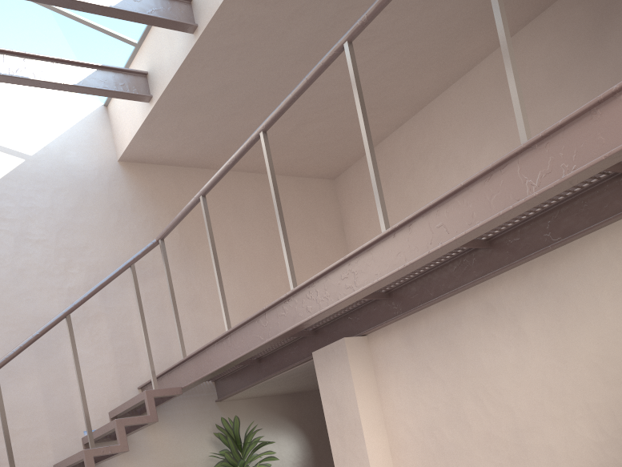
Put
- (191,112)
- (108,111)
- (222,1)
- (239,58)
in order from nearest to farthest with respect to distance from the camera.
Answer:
(222,1) < (239,58) < (191,112) < (108,111)

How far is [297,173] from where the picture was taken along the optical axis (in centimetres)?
793

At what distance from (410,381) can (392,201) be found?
3268 millimetres

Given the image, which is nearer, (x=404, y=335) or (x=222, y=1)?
(x=404, y=335)

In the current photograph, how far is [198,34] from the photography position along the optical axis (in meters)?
5.56

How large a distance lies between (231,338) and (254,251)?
2599mm

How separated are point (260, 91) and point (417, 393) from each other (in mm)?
3025

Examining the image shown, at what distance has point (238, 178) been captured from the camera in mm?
7596

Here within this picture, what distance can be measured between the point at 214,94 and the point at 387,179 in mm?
2012

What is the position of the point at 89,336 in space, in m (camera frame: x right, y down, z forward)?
(-1.85, 0.85, 6.18)

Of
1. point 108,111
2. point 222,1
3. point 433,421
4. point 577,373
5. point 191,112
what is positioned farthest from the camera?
point 108,111

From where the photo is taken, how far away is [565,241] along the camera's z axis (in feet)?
11.4

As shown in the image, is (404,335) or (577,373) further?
(404,335)

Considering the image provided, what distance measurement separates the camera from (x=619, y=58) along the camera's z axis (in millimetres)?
5449

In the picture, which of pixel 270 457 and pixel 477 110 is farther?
pixel 477 110

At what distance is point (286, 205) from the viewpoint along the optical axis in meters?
7.80

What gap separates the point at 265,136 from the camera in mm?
4483

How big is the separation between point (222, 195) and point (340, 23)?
2283 millimetres

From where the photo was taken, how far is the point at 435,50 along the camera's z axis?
20.5 ft

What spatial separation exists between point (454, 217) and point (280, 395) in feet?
13.7

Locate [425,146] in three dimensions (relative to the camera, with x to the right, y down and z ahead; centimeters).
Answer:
(105, -76, 707)

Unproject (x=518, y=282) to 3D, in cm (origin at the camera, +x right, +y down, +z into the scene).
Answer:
(106, 24, 374)

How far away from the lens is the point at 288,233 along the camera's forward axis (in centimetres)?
768
